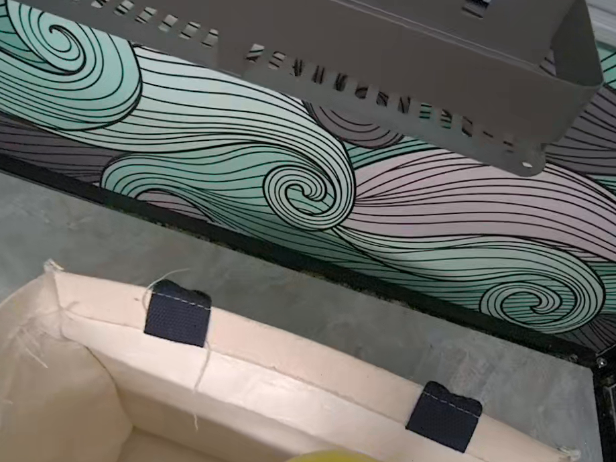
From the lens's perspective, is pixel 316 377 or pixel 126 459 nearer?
pixel 316 377

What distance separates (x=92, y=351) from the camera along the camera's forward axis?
1.056ft

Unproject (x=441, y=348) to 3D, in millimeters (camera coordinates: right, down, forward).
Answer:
(175, 142, 571)

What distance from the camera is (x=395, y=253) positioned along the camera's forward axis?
0.60 meters

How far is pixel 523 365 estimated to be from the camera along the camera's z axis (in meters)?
0.57

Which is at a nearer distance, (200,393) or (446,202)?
(200,393)

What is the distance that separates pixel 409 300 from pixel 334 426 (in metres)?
0.36

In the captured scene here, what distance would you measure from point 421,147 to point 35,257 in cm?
45.7

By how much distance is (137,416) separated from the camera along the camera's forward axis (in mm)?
413

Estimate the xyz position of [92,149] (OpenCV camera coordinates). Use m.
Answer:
(-0.282, -0.099, 0.616)

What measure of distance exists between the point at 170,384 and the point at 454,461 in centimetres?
19.8

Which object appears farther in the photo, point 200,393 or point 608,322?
point 608,322

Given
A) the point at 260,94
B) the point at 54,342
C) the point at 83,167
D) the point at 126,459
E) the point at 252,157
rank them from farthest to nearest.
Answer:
the point at 83,167 > the point at 252,157 > the point at 260,94 > the point at 126,459 > the point at 54,342

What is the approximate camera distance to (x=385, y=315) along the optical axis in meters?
0.59

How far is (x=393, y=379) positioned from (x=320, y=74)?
178mm

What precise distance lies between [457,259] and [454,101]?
35.5 centimetres

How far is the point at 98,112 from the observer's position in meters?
0.57

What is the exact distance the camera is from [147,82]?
1.718ft

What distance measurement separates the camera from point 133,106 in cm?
55.3

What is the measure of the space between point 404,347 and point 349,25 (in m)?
0.42

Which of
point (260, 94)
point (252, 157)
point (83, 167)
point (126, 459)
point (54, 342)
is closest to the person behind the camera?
point (54, 342)

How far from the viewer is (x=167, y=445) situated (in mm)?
437

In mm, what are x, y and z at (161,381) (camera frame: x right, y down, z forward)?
(-103, 100, 321)
